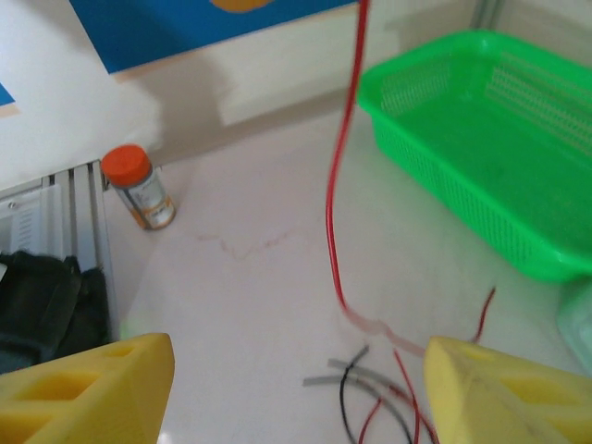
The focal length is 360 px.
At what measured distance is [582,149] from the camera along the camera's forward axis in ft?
1.56

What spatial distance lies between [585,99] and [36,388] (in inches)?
23.71

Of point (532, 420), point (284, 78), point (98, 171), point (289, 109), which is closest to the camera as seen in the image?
point (532, 420)

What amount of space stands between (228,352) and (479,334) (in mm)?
260

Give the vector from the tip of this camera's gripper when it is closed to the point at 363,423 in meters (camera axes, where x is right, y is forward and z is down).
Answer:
(0.062, 0.238, 0.151)

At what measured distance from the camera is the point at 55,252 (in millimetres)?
479

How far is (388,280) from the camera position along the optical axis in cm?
41.4

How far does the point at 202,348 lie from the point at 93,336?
108 mm

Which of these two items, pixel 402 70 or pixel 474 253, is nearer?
pixel 474 253

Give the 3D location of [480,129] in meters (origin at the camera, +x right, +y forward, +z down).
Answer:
(0.279, 0.540, -0.138)

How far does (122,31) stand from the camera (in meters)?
0.46

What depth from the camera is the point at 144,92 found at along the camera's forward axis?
53.3 cm

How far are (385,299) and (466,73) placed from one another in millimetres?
394

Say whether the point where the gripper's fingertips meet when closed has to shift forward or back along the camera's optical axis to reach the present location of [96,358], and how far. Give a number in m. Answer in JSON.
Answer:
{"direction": "back", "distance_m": 0.018}

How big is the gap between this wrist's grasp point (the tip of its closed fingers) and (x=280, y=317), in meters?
0.31

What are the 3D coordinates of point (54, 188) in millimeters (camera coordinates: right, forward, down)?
(-368, 552, -52)

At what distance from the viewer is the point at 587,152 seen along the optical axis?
1.551ft

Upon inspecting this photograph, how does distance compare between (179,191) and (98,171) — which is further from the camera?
(98,171)

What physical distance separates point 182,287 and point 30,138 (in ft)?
1.07

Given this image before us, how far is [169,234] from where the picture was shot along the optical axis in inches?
19.05

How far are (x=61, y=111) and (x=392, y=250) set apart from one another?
19.19 inches

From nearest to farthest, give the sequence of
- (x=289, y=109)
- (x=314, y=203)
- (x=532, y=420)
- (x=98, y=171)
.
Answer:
(x=532, y=420), (x=314, y=203), (x=98, y=171), (x=289, y=109)

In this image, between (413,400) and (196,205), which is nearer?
(413,400)

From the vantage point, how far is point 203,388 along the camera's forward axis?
36.2 cm

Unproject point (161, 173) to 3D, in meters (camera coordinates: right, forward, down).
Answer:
(-0.204, 0.557, -0.075)

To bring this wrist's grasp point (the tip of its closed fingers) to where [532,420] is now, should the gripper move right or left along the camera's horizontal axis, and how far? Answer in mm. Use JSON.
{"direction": "right", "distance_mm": 36}

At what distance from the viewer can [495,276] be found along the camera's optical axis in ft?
1.33
